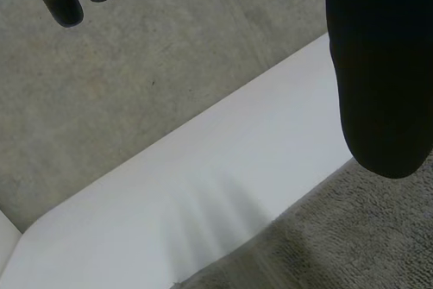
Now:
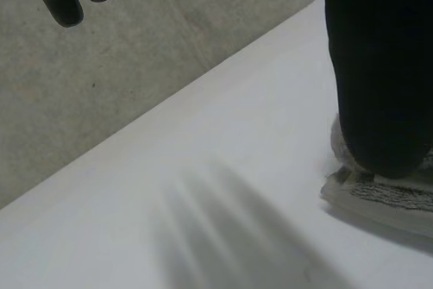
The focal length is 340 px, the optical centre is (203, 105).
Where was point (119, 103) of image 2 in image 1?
[177, 102]
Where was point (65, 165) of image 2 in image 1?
[124, 161]
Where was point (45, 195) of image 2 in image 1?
[107, 190]
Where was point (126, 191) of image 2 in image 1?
[196, 191]
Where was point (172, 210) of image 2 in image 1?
[253, 214]
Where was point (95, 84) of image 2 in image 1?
[155, 82]
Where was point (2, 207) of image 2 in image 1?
[64, 199]
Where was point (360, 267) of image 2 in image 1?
out of view
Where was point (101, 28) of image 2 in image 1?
[162, 26]
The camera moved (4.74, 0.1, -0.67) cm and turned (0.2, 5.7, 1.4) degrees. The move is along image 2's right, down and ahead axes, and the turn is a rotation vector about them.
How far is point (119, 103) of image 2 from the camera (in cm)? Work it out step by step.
Match in image 1: (177, 102)
Lens distortion: small
Corrected for the turn = (177, 102) rotated by (-0.2, -5.7, -1.4) degrees = (143, 104)
Shift in x = 143 - 119 = 24 px
Pixels from centre = 143 - 203 = -60 px
Depth = (focal length * move right - pixels from centre * move ahead) / shift = (340 * 4.74 - (-60) * (-0.67)) / 24 = (1611.6 - 40.2) / 24 = 1571.4 / 24 = 65.5 cm
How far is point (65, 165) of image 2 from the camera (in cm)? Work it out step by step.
Match in image 1: (124, 161)
Lens distortion: small
Corrected for the turn = (124, 161) rotated by (-0.2, -5.7, -1.4) degrees = (89, 166)
Shift in x = 89 - 65 = 24 px
Pixels from centre = 89 - 203 = -114 px
Depth = (focal length * move right - pixels from centre * move ahead) / shift = (340 * 4.74 - (-114) * (-0.67)) / 24 = (1611.6 - 76.38) / 24 = 1535.22 / 24 = 64.0 cm
